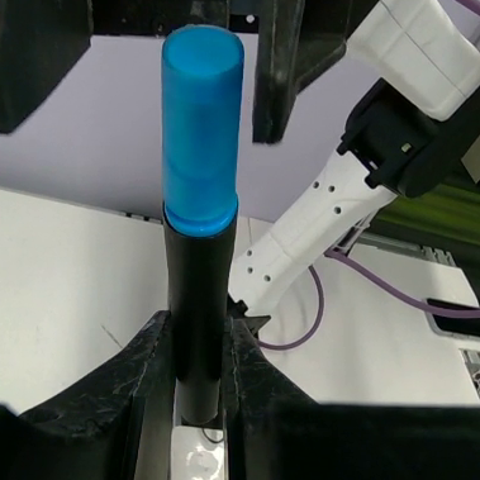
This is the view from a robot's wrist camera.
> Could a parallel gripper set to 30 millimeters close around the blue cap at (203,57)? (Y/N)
Y
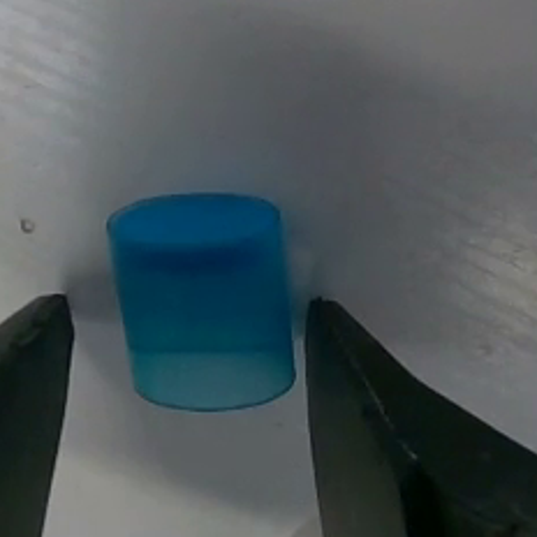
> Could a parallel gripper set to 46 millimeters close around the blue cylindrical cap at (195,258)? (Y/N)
Y
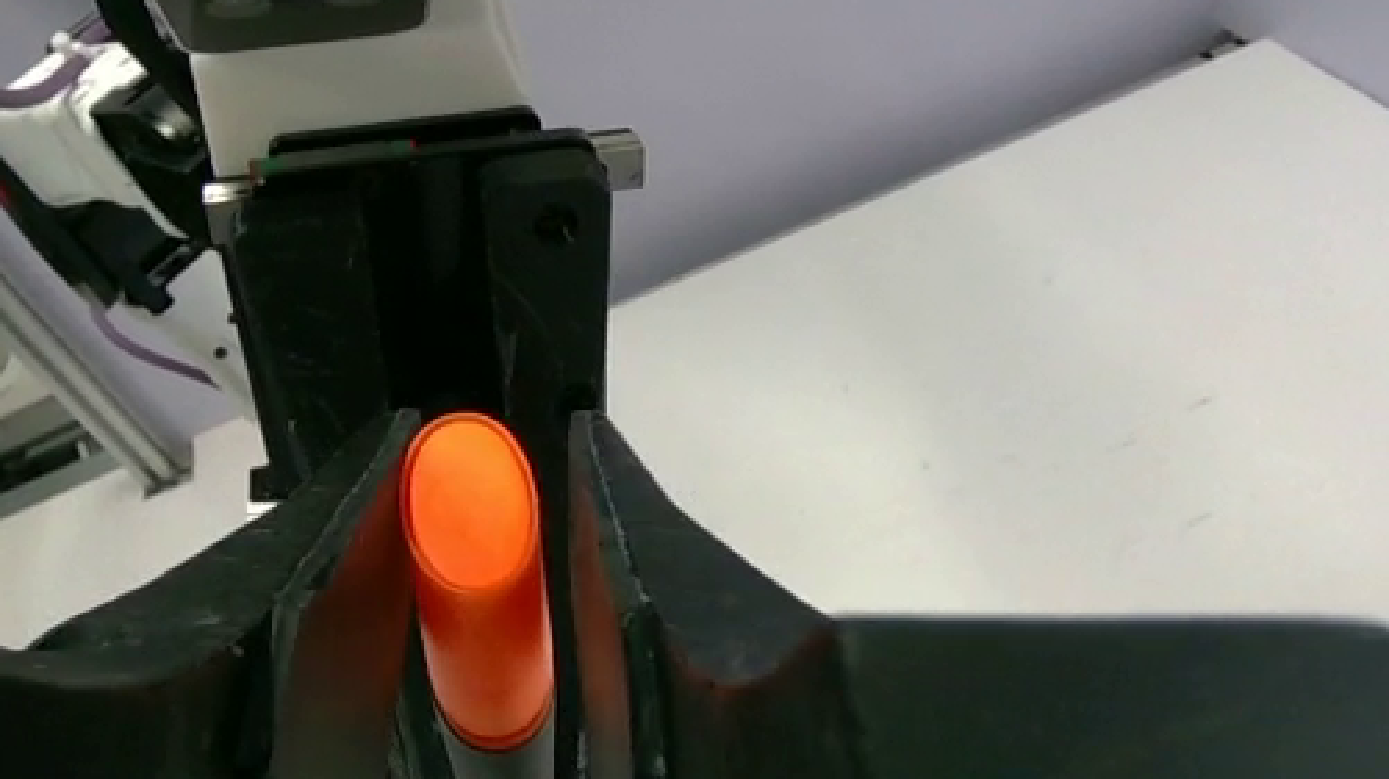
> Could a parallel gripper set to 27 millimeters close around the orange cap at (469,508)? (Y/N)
Y
